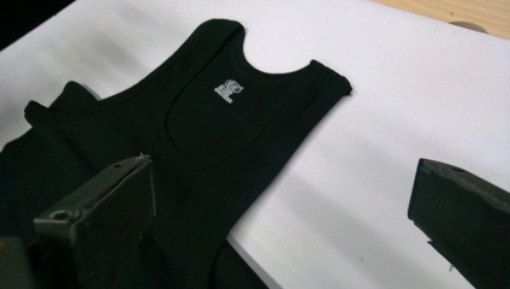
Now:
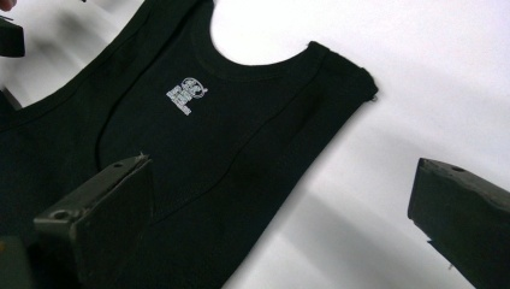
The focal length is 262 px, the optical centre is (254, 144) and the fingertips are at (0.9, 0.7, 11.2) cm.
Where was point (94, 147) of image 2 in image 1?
[163, 123]
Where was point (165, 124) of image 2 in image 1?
[213, 109]
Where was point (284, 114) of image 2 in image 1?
[294, 103]
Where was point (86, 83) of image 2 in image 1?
[154, 81]
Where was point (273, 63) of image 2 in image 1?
[287, 72]
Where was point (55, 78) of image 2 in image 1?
[126, 79]
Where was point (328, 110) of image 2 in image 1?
[322, 100]
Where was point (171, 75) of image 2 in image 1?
[217, 77]
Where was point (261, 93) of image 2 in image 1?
[279, 90]
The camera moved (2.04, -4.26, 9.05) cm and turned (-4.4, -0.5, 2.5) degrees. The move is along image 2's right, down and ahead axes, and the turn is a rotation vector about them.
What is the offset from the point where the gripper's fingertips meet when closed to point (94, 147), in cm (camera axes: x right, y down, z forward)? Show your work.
Match in image 1: (163, 123)
Lens distortion: small
Without the rotation = (163, 123) rotated by (4.4, 0.5, -2.5) degrees = (164, 107)
Disparity in x = 164 - 94 = 70 px
Pixels from centre = 164 - 254 = -90 px
Depth = (focal length * move right - pixels from centre * move ahead) / disparity = (262 * 2.04 - (-90) * 9.05) / 70 = (534.48 - (-814.5)) / 70 = 1348.98 / 70 = 19.3 cm
Right of the camera = (x - centre x) * depth / focal length = (94 - 254) * 19.3 / 262 = -11.8 cm
Down from the camera = (y - centre y) * depth / focal length = (147 - 144) * 19.3 / 262 = 0.2 cm
From the fingertips = (right, down, depth) - fingertips = (-11.8, 0.2, 19.3) - (0.9, 0.7, 11.2) = (-12.7, -0.5, 8.1) cm
If I closed now, would that point be between the fingertips? no
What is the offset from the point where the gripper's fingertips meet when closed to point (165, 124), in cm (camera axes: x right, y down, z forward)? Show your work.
Match in image 1: (213, 109)
Lens distortion: small
Without the rotation = (213, 109) rotated by (4.4, 0.5, -2.5) degrees = (213, 90)
Disparity in x = 213 - 165 = 48 px
Pixels from centre = 213 - 254 = -41 px
Depth = (focal length * move right - pixels from centre * move ahead) / disparity = (262 * 2.04 - (-41) * 9.05) / 48 = (534.48 - (-371.05)) / 48 = 905.53 / 48 = 18.9 cm
Right of the camera = (x - centre x) * depth / focal length = (165 - 254) * 18.9 / 262 = -6.4 cm
Down from the camera = (y - centre y) * depth / focal length = (124 - 144) * 18.9 / 262 = -1.4 cm
From the fingertips = (right, down, depth) - fingertips = (-6.4, -1.4, 18.9) - (0.9, 0.7, 11.2) = (-7.3, -2.1, 7.7) cm
If I closed now, would that point be between the fingertips? no
